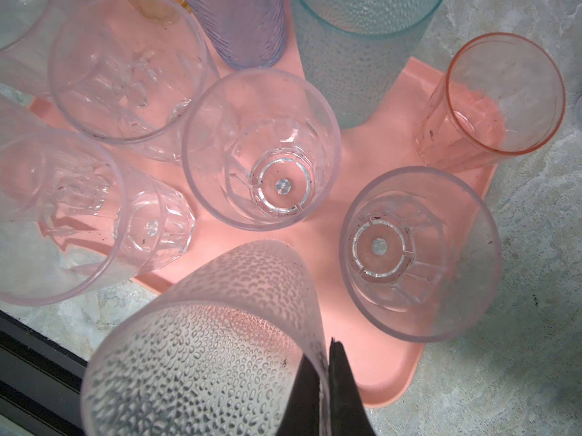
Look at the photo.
**Question:** How far does the camera sit from the surface at (530, 177) in meters? Format: JSON
**Answer:** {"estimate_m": 0.206}

**Question:** In terms of depth, which comes first from the camera: the surface at (84, 57) or the surface at (210, 224)? Format: JSON
**Answer:** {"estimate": "surface at (84, 57)"}

**Question:** From the camera's point of view, which is nearer: the surface at (443, 100) or the surface at (53, 354)? Format: JSON
**Answer:** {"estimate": "surface at (443, 100)"}

**Question:** What's the camera depth reading for the surface at (487, 369) in meters? Format: JSON
**Answer:** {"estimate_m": 0.194}

**Question:** Give the 3D distance separating the surface at (530, 177) and the surface at (410, 34). In meters, please. Format: JSON
**Answer:** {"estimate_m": 0.202}

